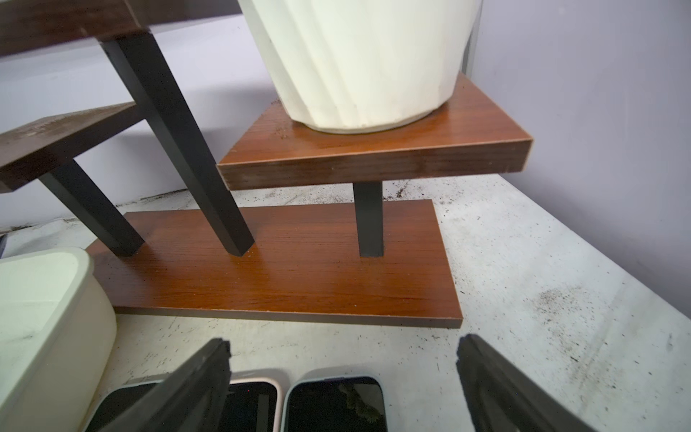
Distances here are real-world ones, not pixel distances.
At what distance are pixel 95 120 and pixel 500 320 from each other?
409 millimetres

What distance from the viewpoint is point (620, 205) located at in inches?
8.73

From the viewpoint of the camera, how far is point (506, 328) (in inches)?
7.98

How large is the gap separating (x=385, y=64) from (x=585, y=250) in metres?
0.287

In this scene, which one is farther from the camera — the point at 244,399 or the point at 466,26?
the point at 244,399

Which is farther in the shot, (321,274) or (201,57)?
(201,57)

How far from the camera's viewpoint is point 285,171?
124 mm

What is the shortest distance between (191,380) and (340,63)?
11.8cm

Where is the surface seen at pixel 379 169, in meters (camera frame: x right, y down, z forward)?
(0.019, -0.019, 0.118)

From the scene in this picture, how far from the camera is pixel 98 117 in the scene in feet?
0.797

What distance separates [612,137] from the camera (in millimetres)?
221

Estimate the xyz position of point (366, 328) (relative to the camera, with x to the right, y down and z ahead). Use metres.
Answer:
(0.023, 0.098, 0.218)

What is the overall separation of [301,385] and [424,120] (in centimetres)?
19.3

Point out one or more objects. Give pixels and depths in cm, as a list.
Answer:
- wooden stand (292, 277): 25.2 cm

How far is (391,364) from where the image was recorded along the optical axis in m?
0.195

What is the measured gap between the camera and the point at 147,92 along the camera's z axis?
0.171m

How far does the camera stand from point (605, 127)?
225mm

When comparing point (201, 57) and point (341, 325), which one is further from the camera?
point (201, 57)
